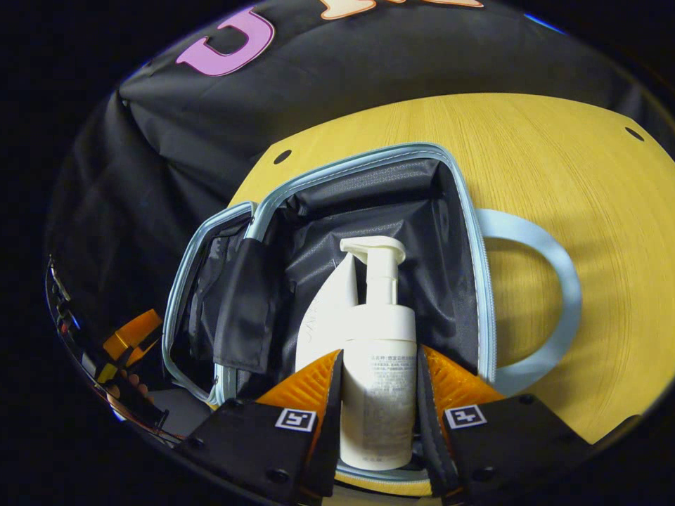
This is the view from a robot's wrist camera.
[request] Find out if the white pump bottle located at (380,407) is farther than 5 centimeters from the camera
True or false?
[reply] True
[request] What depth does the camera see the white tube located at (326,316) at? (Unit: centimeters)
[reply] 17.4 centimeters
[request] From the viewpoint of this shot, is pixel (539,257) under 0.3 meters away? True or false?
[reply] True
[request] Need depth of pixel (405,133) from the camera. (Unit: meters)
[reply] 0.323 meters
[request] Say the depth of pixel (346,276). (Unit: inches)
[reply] 7.4 inches
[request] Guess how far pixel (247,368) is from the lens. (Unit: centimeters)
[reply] 17.4 centimeters
